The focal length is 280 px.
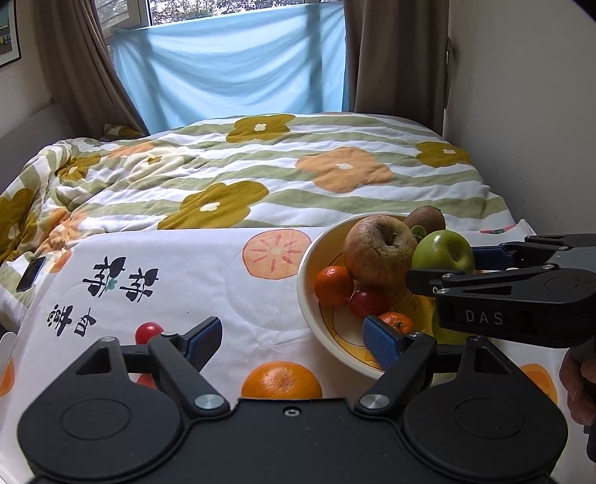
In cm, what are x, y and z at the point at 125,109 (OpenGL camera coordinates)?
(-99.0, 78.7, -127.3)

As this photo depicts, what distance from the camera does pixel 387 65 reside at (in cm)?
110.3

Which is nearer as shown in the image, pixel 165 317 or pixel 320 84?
pixel 165 317

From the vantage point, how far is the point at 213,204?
0.708m

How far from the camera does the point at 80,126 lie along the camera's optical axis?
121.4 centimetres

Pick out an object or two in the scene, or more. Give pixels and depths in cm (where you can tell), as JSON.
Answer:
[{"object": "held green apple", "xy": [444, 250], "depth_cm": 17.6}, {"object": "orange", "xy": [282, 380], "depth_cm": 17.2}, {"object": "fruit-print cloth", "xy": [184, 298], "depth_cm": 27.8}, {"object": "wall", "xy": [523, 109]}, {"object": "wrinkled brown apple", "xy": [378, 250], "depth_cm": 22.7}, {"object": "kiwi", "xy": [425, 218], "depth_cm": 26.8}]

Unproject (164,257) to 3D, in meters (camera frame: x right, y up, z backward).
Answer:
(-0.167, -0.018, -0.323)

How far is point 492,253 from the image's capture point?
0.575 ft

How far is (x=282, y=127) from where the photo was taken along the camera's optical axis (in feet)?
3.454

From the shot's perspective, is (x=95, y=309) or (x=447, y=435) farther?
(x=95, y=309)

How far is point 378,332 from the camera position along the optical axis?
123 mm

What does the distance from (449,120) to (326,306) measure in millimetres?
1345

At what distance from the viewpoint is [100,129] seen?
1323 millimetres

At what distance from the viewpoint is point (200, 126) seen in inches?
44.75

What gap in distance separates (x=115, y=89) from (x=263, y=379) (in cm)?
171.0

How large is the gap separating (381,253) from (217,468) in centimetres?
20.8

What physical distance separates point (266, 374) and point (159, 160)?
0.997 metres

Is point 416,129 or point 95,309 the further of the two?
point 416,129
